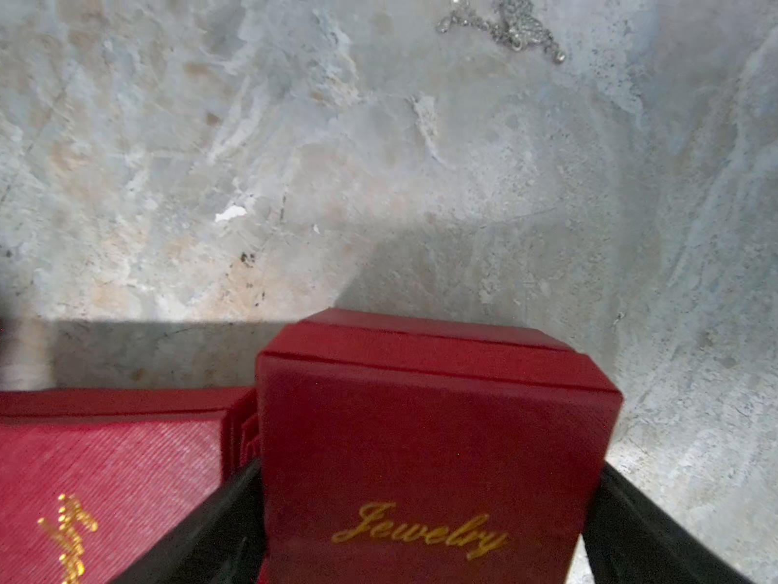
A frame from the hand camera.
Your fingertips get to the red jewelry box @ (436, 430) if you move the hand 0.4 centimetres to the right, 2.5 centimetres up and 0.7 centimetres back.
